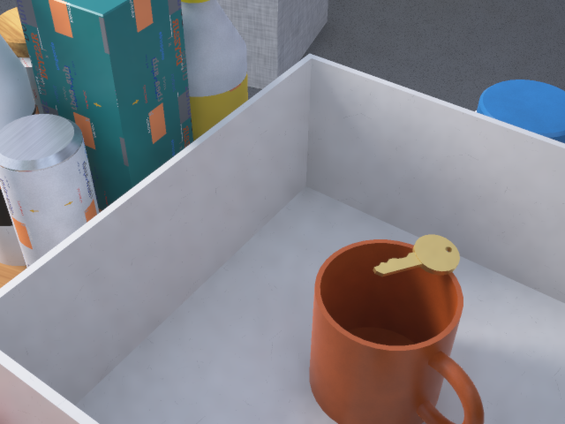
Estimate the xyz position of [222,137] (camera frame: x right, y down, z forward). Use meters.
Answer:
(-0.037, -0.047, 0.452)

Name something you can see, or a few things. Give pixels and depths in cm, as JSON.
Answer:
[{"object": "key", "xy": [425, 257], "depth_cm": 40.7}, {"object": "can", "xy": [43, 180], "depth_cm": 40.4}, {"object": "mug", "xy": [386, 318], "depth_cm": 46.8}]

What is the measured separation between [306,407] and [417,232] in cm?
17.1

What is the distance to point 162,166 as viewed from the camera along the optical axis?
41.7cm

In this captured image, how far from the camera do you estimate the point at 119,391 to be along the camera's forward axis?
0.44m

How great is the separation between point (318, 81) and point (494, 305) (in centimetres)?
19.6

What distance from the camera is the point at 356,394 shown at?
399 millimetres

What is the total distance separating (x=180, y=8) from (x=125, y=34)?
1.93 inches

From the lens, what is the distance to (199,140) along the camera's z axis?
43.6 centimetres

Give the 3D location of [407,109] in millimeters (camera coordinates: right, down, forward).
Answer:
(83, -68, 484)

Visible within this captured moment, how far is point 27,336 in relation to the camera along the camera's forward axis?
371 millimetres

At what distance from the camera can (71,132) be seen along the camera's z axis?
41.7cm

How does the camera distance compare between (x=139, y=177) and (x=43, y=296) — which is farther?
(x=139, y=177)

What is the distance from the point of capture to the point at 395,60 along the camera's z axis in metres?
2.01

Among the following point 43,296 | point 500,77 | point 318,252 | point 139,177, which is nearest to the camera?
point 43,296

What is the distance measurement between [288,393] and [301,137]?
195 mm

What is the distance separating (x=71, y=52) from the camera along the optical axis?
41.4 centimetres

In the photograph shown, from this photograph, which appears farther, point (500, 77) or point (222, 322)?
point (500, 77)
